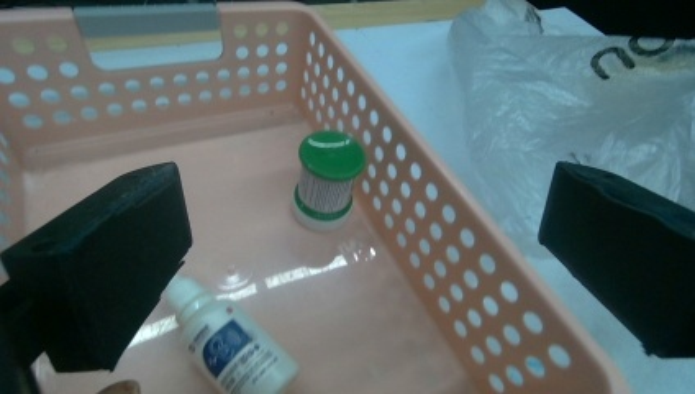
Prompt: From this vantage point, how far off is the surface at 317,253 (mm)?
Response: 227 millimetres.

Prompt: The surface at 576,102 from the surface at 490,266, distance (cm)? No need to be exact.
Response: 18 centimetres.

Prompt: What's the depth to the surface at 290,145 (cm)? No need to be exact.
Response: 28 centimetres.

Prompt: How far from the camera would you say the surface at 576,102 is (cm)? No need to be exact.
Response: 26 centimetres.

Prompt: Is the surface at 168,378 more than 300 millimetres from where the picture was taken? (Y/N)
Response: N.

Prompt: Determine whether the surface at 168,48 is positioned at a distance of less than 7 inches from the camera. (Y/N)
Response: N.

